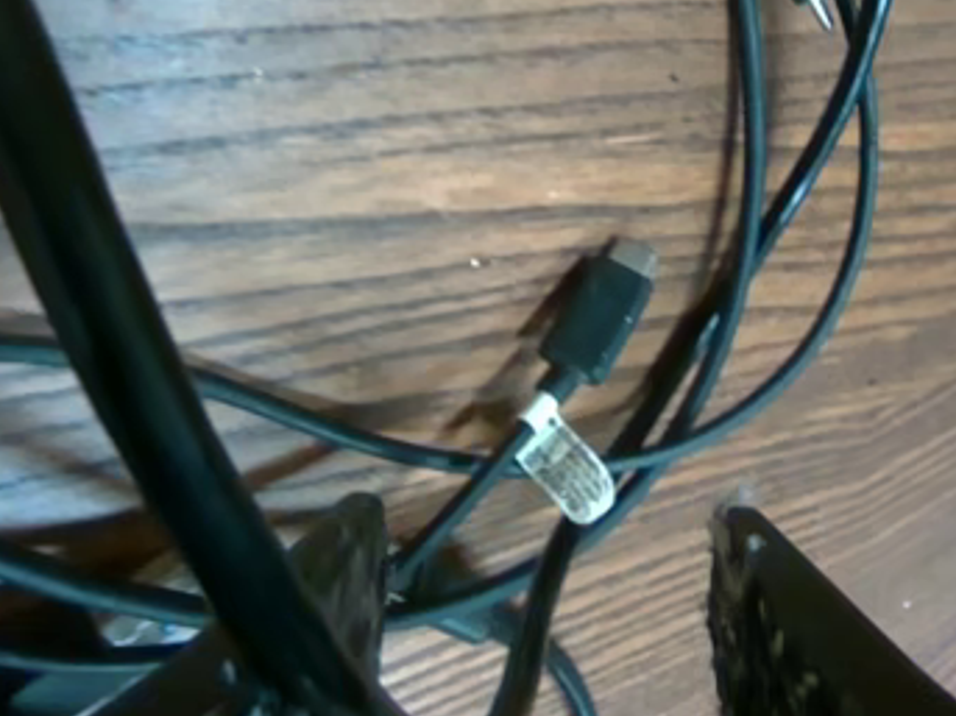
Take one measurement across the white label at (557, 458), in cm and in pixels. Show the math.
Real span ≈ 2.3 cm
Endpoints: (523, 415), (601, 514)
Apparent span = √((601 − 523)² + (514 − 415)²) = 126 px
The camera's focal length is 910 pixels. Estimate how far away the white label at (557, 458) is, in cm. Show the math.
Distance = focal length × real span / apparent span = 910 × 2.3 / 126 = 16.6 cm
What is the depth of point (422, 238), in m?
0.14
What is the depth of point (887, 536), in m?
0.24
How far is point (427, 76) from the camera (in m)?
0.14
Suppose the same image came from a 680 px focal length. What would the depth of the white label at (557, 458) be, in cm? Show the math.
Distance = focal length × real span / apparent span = 680 × 2.3 / 126 = 12.4 cm
